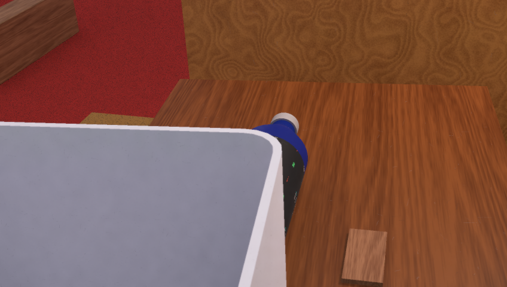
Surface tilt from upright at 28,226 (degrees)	0
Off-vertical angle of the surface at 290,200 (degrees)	13
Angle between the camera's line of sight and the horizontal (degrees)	29
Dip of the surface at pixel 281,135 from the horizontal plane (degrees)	22
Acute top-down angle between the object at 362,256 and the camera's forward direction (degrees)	15
